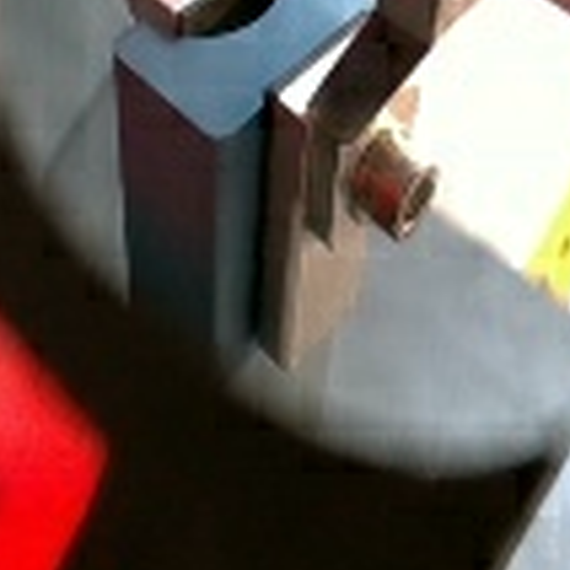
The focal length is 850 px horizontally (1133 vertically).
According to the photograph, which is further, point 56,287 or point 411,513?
point 56,287

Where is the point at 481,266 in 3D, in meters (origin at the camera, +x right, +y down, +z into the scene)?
(0.104, -0.006, 0.466)

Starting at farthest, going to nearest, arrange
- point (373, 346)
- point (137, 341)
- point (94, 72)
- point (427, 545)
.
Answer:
point (94, 72), point (373, 346), point (137, 341), point (427, 545)

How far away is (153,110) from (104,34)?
455mm

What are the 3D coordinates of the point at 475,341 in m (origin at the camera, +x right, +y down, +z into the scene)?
(0.093, 0.022, 0.425)

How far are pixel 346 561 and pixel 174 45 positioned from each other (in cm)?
6.1

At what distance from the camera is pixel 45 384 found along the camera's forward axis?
123mm

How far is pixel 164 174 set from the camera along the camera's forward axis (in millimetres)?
122

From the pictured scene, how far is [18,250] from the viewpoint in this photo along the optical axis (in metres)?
0.131

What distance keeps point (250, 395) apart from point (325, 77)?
1.34 inches

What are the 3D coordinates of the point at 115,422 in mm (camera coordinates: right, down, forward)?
(-24, 14, 116)

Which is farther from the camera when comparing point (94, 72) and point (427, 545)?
point (94, 72)

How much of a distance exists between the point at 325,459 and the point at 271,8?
57 millimetres

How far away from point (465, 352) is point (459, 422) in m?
0.038

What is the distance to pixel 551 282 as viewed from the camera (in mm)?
523

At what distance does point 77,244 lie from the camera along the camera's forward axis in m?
0.125

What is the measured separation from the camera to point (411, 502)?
9.7cm

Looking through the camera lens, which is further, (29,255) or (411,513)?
(29,255)

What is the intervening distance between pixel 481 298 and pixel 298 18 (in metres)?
0.337

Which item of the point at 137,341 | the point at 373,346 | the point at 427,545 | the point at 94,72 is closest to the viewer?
the point at 427,545

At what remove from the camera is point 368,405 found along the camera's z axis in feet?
1.274

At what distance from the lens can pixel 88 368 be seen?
0.120 m

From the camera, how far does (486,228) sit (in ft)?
1.885
